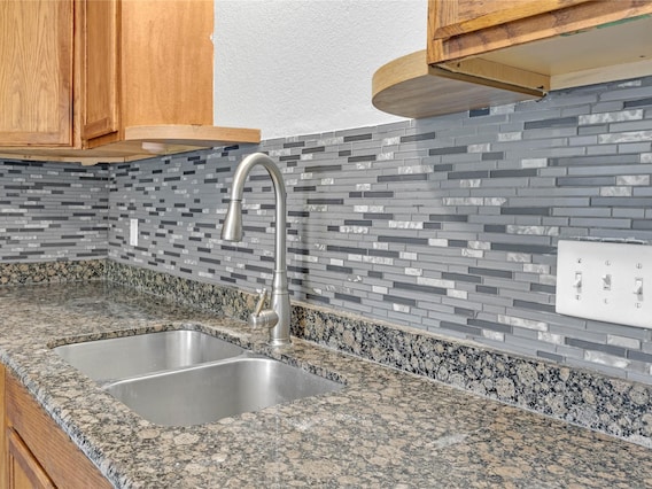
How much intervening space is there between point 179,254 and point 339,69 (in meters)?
0.94

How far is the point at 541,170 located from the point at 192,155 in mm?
1253

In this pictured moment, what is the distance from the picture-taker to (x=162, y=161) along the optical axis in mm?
2091

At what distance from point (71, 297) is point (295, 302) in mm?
979

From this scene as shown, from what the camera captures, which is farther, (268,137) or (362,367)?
(268,137)

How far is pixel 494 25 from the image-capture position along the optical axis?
0.66m

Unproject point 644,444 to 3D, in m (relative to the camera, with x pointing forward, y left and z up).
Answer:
(0.79, -0.44, -0.27)

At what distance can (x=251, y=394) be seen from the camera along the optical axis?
128 centimetres

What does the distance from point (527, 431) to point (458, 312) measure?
269mm

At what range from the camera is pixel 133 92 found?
164 centimetres

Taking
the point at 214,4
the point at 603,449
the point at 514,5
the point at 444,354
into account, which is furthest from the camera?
the point at 214,4

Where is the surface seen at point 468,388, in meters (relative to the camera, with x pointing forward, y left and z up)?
(1.02, -0.25, -0.25)

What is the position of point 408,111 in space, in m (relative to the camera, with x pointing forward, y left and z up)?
(1.09, -0.15, 0.25)

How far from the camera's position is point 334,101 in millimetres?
1364

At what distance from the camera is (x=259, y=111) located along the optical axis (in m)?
1.60

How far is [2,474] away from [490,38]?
1.57 meters

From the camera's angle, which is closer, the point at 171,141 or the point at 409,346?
the point at 409,346

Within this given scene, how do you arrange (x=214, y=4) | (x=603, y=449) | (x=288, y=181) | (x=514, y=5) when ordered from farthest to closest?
(x=214, y=4), (x=288, y=181), (x=603, y=449), (x=514, y=5)

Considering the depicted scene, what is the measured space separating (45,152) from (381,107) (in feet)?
4.93

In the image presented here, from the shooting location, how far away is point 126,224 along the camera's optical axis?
2367mm

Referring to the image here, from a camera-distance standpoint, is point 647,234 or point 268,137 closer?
point 647,234

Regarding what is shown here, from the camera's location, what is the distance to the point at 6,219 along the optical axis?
2.29 m

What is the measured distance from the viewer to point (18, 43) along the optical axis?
6.31 ft
